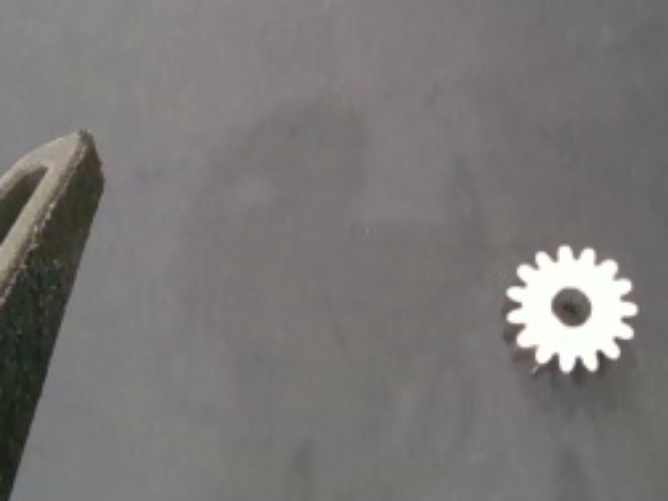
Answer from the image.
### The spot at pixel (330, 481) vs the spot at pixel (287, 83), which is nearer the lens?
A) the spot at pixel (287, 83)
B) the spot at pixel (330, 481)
B)

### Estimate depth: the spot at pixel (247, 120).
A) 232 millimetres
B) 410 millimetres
B)

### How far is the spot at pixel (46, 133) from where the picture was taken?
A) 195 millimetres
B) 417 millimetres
B)

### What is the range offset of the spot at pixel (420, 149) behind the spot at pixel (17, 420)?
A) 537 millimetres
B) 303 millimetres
B)

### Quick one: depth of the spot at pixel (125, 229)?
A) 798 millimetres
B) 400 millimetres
B)

